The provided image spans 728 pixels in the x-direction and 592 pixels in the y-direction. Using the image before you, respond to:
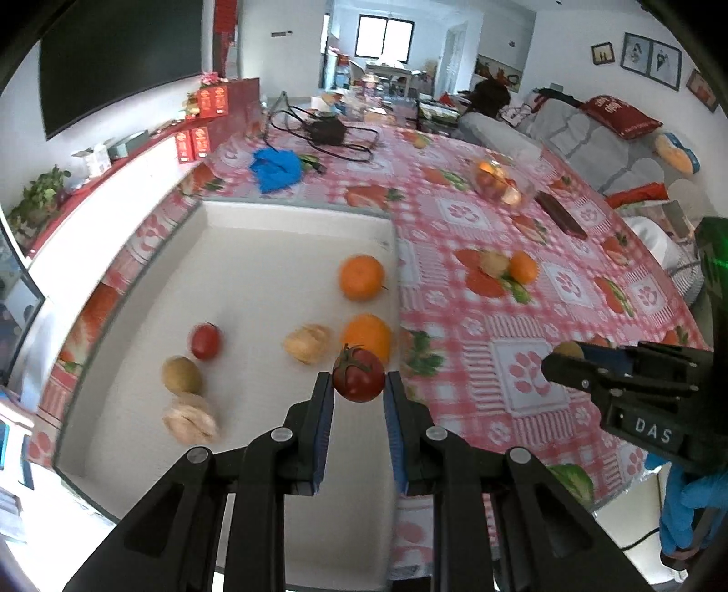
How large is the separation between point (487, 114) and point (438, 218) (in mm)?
2763

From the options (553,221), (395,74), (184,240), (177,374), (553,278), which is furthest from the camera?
(395,74)

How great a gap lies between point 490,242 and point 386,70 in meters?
5.937

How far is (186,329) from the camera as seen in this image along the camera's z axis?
18.8 cm

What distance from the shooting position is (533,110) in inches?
69.17

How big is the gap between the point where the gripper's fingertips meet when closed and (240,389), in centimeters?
8.3

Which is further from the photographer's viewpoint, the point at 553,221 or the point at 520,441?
the point at 553,221

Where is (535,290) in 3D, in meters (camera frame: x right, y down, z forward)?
(0.200, -0.023, 0.267)

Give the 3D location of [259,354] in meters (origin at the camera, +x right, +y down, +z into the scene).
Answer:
(-0.067, 0.030, 0.183)

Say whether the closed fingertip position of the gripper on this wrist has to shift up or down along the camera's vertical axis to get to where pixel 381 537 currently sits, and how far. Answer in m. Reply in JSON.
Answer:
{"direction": "down", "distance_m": 0.079}

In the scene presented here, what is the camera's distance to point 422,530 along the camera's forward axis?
4.81 inches

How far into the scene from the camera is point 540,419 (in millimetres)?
172

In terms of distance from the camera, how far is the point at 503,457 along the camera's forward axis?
6.6 cm

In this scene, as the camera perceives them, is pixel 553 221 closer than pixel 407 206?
No

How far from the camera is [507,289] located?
10.26 inches

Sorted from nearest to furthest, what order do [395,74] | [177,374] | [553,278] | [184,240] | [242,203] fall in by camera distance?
[177,374], [184,240], [242,203], [553,278], [395,74]

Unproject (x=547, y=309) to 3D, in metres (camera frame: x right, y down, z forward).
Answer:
(0.205, -0.001, 0.250)

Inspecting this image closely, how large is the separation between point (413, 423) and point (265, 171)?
0.389 m

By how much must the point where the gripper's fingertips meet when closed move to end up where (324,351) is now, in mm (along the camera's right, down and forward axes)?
(-20, -9, 43)

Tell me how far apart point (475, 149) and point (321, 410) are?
76.8 cm

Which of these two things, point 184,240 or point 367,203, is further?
point 367,203

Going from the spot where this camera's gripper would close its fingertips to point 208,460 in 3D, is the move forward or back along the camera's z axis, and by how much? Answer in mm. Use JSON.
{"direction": "back", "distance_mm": 70}

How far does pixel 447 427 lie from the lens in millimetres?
167

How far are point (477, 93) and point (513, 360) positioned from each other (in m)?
3.003

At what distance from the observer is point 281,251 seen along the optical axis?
254 millimetres

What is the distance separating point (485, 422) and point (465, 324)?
0.086m

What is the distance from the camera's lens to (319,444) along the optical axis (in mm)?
76
